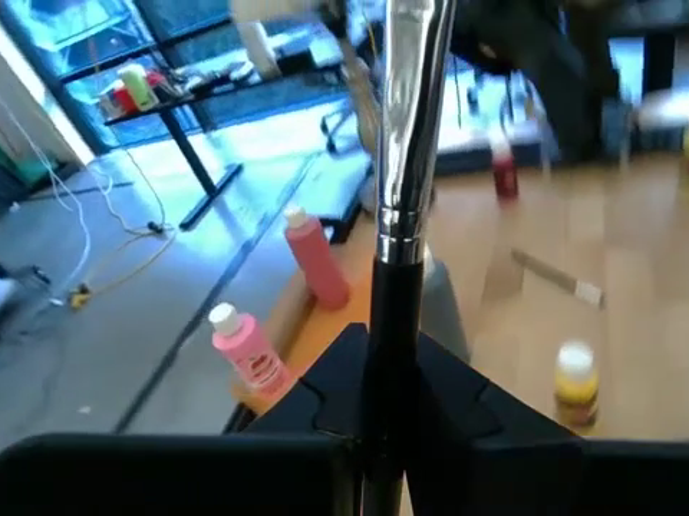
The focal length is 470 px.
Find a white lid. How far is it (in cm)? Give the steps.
Location: (576, 353)
Opposite edges: (575, 340), (575, 379)
Apparent size = 379 - 340 = 39 px
Real size ≈ 3.2 cm
Distance = focal length × real size / apparent size = 470 × 3.2 / 39 = 38.6 cm
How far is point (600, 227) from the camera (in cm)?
61.3
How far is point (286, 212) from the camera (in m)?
0.597
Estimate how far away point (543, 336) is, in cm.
51.7
